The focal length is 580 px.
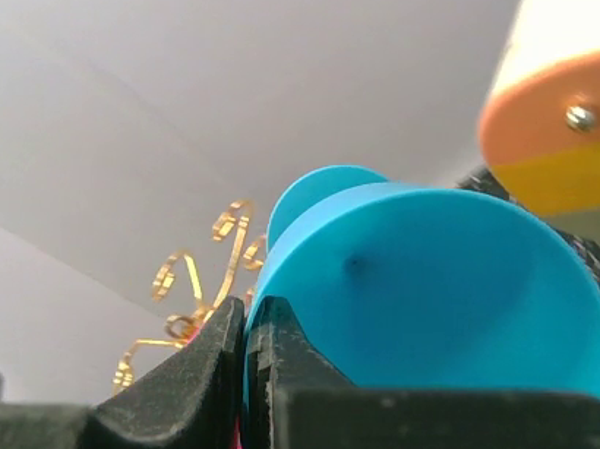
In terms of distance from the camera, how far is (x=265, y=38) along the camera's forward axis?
2.528 feet

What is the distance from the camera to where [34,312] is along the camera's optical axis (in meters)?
1.013

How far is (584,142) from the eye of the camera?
0.465 metres

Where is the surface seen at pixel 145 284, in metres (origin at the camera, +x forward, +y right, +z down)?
(1.132, -0.307, 0.119)

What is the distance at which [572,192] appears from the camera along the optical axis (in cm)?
51.8

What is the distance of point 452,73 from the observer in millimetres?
775

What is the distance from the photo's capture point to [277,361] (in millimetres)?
94

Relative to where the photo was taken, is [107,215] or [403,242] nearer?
[403,242]

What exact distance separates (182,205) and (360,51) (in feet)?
1.329

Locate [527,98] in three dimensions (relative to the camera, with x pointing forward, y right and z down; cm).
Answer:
(45.5, 17.7, -9.8)

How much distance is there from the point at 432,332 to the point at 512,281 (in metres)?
0.031

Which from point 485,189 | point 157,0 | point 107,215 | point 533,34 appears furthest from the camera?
point 107,215

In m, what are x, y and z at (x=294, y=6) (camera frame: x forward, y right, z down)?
(0.738, -0.007, -0.277)

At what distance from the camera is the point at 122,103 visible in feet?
2.809

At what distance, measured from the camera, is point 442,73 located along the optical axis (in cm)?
77.7

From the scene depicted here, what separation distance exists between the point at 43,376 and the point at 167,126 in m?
0.485

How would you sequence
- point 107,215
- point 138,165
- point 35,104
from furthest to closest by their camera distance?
point 107,215, point 138,165, point 35,104

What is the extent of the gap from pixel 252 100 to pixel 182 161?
168 mm

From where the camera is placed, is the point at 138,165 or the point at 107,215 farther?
the point at 107,215

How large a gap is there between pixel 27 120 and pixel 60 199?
0.525 ft

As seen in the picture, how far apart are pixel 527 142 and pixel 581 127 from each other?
0.057 m

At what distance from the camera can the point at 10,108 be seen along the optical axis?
0.873 meters

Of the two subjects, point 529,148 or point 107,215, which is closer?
point 529,148
